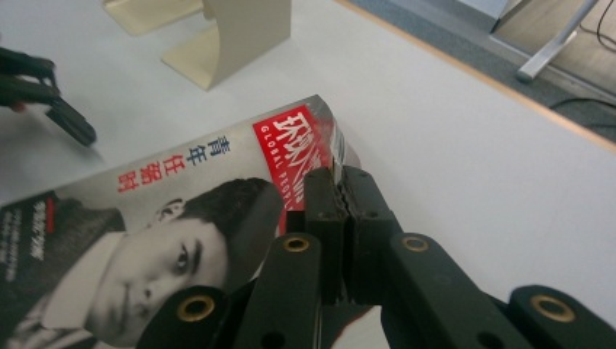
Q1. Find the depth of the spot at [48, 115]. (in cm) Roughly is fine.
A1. 26

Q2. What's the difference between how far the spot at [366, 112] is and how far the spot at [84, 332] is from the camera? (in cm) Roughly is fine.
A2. 12

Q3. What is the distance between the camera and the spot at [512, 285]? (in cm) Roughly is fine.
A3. 24

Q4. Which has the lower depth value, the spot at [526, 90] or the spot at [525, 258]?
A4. spot at [525, 258]

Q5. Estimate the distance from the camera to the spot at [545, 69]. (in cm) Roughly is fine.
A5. 143

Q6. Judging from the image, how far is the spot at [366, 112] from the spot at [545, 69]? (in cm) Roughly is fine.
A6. 156

